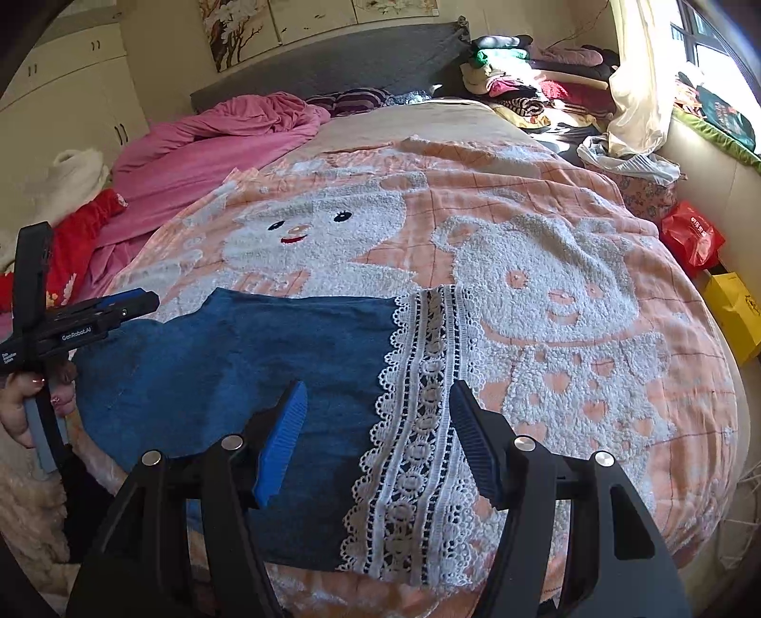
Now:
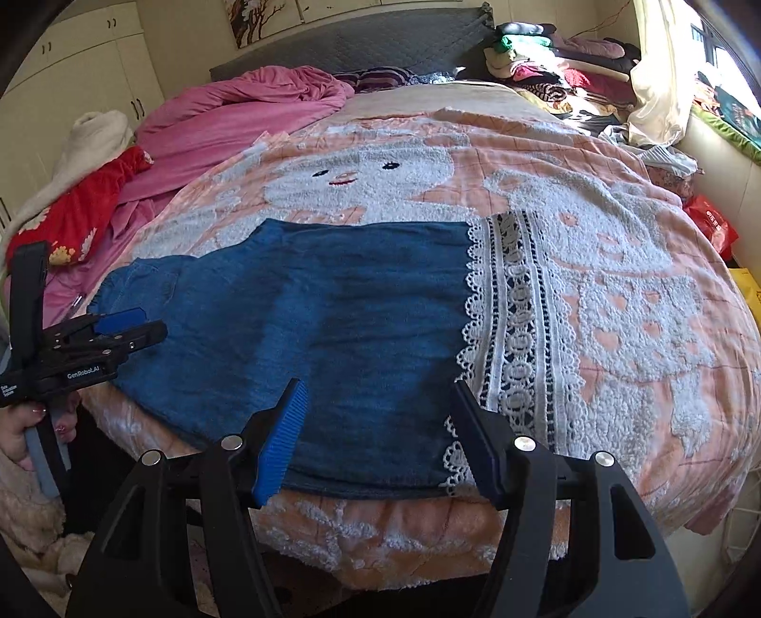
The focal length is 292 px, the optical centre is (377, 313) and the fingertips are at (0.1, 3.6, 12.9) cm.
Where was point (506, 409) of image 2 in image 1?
[391, 517]
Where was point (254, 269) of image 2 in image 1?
[201, 347]
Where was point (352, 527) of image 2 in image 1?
[287, 581]
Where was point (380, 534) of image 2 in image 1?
[308, 589]
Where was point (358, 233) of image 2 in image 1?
[290, 314]
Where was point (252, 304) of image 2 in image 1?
[198, 386]
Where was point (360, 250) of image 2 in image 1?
[289, 336]
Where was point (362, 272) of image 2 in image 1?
[290, 359]
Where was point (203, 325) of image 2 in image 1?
[160, 402]
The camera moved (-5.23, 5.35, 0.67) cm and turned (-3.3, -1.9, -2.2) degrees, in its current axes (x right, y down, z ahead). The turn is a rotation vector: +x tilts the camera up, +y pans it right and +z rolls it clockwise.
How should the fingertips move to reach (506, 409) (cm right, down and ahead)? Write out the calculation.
Same point in image 1: (391, 517)
Lens distortion: too large to triangulate
Estimated depth ~ 12.6 cm
Right of the camera ~ 6.2 cm
Down from the camera ~ 4.7 cm
From the fingertips = (right, down, depth) - fingertips = (6.2, 4.7, 12.6) - (0.1, 3.6, 12.9) = (6.1, 1.1, -0.3) cm
Would closing now pinch that exact spot? no
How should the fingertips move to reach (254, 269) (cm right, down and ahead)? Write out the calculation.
Same point in image 1: (201, 347)
Lens distortion: too large to triangulate
Estimated depth ~ 25.1 cm
Right of the camera ~ -11.4 cm
Down from the camera ~ -4.0 cm
From the fingertips = (right, down, depth) - fingertips = (-11.4, -4.0, 25.1) - (0.1, 3.6, 12.9) = (-11.5, -7.6, 12.2) cm
Would closing now pinch that exact spot? no
